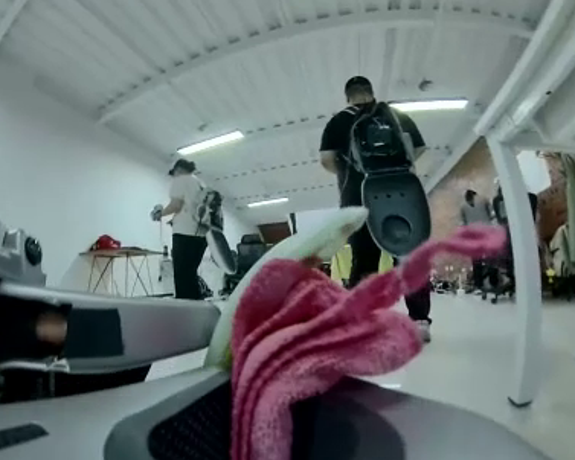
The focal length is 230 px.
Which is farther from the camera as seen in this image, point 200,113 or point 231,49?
point 200,113

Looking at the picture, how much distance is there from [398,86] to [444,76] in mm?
676

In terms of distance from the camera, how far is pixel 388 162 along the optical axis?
1135 millimetres

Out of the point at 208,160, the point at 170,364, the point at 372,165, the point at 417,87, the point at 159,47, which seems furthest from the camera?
the point at 208,160

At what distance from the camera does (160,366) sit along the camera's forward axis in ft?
2.519

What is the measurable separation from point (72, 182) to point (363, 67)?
4036 millimetres

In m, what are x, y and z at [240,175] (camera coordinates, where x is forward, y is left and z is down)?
(5.436, 1.117, -1.319)

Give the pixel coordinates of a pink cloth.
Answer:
(301,335)

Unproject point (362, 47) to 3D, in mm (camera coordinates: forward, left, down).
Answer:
(2342, -920, -2133)

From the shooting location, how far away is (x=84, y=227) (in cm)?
237.2

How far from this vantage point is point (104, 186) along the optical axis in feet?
8.995

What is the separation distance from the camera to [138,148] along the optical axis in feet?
11.312

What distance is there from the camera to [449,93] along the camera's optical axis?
2.988 meters

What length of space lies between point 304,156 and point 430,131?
2541 mm

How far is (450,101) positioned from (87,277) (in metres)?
5.323

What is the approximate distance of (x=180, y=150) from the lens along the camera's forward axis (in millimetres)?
3446

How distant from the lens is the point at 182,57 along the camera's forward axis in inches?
87.76

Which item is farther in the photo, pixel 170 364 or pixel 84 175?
pixel 84 175
